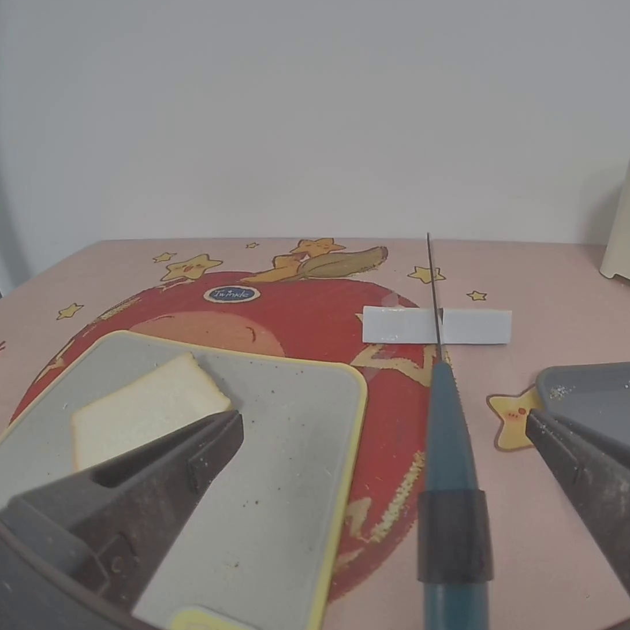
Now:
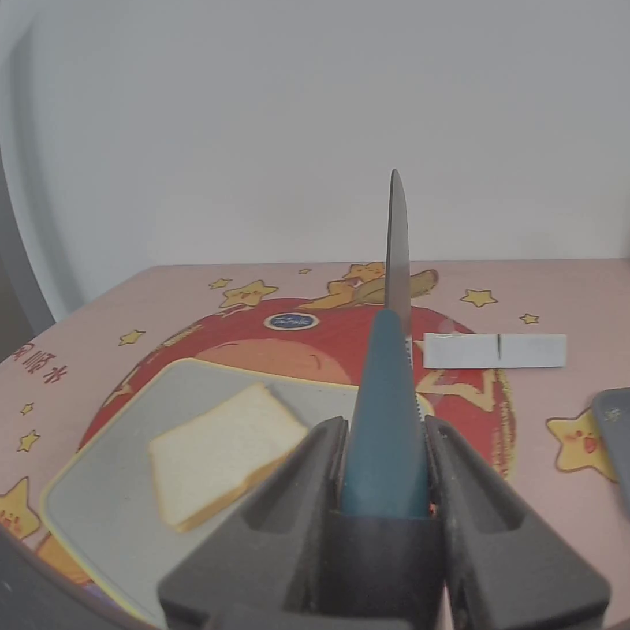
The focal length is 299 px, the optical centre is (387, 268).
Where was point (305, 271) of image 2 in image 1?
[252, 245]
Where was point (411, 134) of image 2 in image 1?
[366, 107]
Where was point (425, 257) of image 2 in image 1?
[378, 235]
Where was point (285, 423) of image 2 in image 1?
[209, 395]
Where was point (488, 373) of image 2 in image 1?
[429, 348]
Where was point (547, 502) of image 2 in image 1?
[485, 484]
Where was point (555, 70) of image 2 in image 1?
[517, 51]
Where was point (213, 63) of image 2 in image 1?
[170, 28]
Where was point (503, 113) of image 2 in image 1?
[461, 91]
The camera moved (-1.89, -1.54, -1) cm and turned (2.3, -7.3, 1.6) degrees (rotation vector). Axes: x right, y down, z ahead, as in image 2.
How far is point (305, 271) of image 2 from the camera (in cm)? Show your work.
Same point in image 1: (252, 245)
Lens distortion: too large to triangulate
Depth by eye ≈ 45.0 cm
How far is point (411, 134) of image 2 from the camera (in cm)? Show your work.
Same point in image 1: (366, 107)
Lens distortion: too large to triangulate
Depth by eye ≈ 38.1 cm
